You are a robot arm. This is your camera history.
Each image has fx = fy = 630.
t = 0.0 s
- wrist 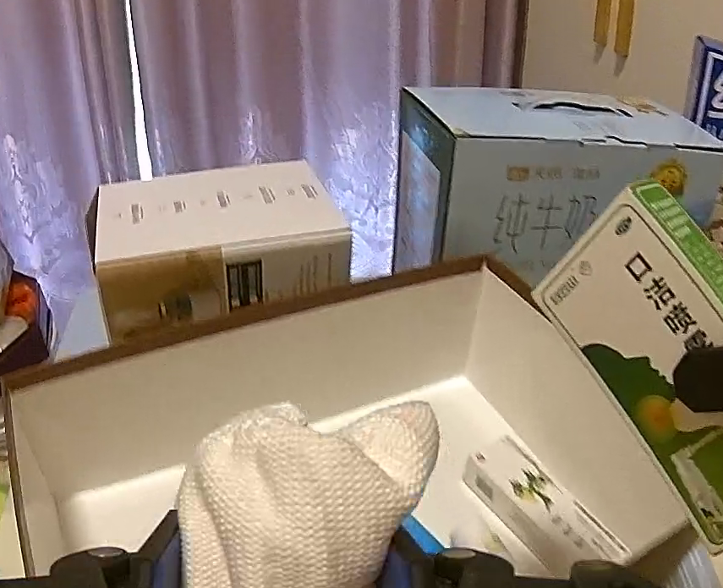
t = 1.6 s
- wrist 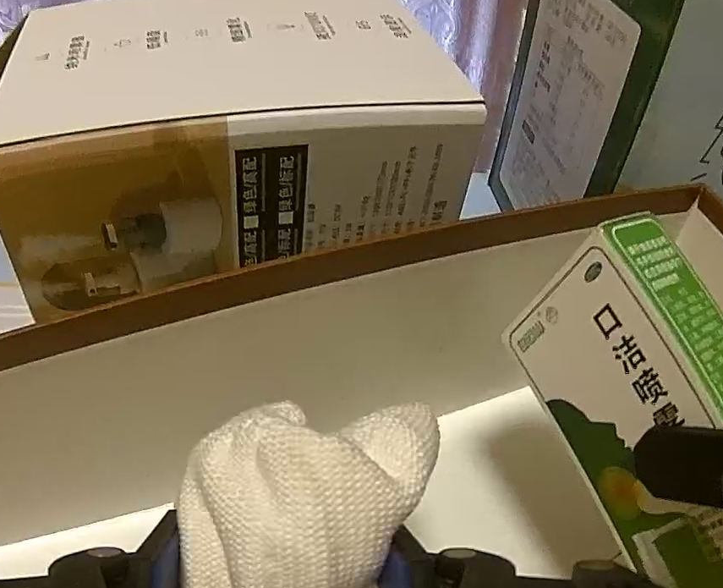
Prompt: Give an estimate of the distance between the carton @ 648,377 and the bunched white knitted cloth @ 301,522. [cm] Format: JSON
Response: {"estimate_cm": 9.4}

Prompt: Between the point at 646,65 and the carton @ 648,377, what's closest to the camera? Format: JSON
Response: {"estimate": "carton @ 648,377"}

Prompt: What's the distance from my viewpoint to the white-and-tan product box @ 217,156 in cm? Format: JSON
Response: {"estimate_cm": 20.5}

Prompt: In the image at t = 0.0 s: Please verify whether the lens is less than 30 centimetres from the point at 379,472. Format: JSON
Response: {"estimate": true}

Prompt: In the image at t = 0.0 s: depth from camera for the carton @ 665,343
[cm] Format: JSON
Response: {"estimate_cm": 18.0}

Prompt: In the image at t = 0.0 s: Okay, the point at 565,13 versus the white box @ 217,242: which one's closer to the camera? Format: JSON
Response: {"estimate": "white box @ 217,242"}

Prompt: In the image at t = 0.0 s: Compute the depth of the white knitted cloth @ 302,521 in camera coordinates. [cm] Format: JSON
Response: {"estimate_cm": 11.4}

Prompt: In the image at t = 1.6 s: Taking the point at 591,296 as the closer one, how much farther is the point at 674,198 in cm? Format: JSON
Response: {"estimate_cm": 7.0}

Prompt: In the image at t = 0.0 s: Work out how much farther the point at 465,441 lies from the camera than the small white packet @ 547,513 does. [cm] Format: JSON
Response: {"estimate_cm": 8.4}

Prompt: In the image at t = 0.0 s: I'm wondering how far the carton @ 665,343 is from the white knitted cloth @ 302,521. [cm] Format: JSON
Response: {"estimate_cm": 12.8}

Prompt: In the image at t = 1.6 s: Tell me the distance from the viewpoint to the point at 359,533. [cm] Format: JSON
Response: {"estimate_cm": 11.5}

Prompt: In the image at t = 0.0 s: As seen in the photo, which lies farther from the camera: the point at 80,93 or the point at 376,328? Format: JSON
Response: {"estimate": "point at 80,93"}

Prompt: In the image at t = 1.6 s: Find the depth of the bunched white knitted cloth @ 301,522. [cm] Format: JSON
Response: {"estimate_cm": 11.4}

